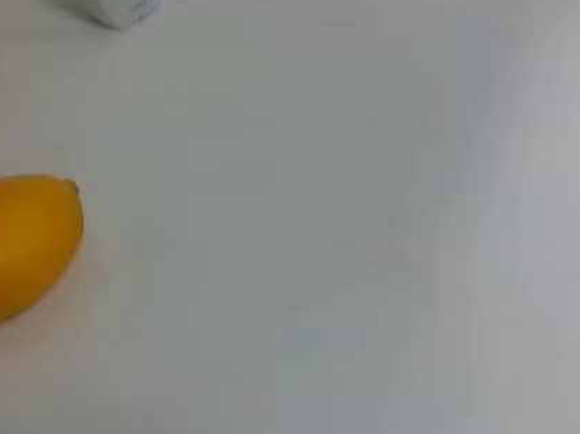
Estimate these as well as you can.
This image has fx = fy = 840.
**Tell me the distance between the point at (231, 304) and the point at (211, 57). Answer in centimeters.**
17.7 cm

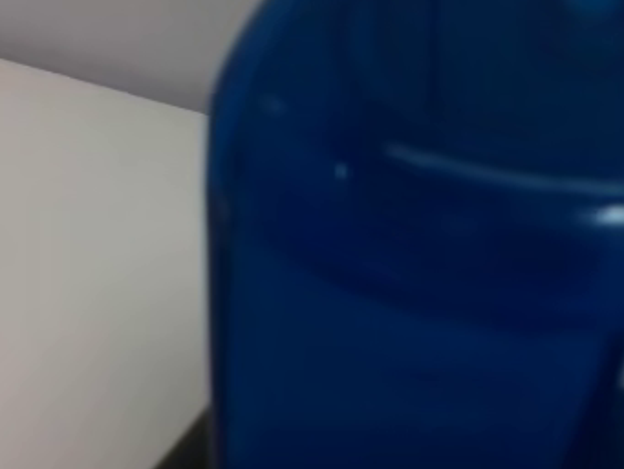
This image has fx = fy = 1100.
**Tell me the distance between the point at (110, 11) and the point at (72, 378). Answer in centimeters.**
12.0 cm

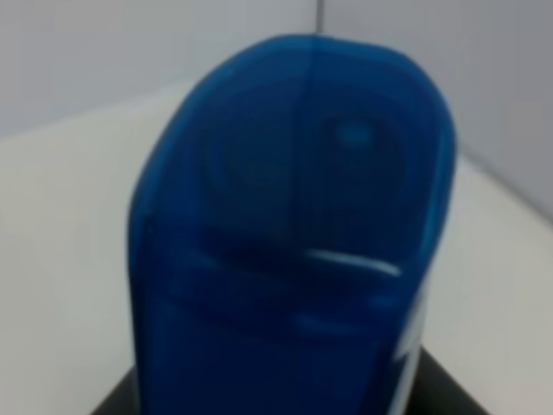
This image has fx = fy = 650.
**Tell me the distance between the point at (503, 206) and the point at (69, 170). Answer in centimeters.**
31.3 cm

